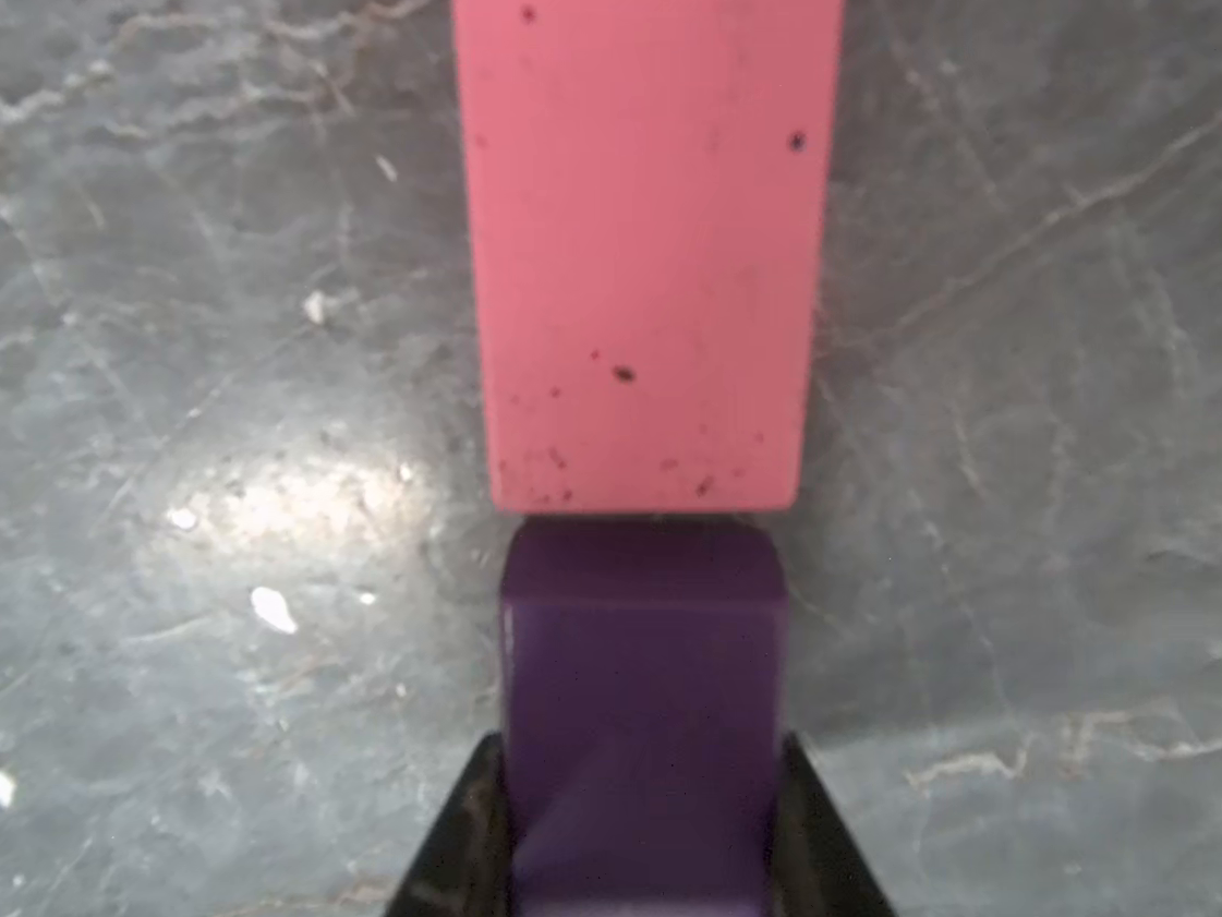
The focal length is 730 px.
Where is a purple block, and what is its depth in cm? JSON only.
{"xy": [658, 908], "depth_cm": 8.3}
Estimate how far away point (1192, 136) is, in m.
0.07
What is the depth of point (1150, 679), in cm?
9.8
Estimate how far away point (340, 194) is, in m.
0.07
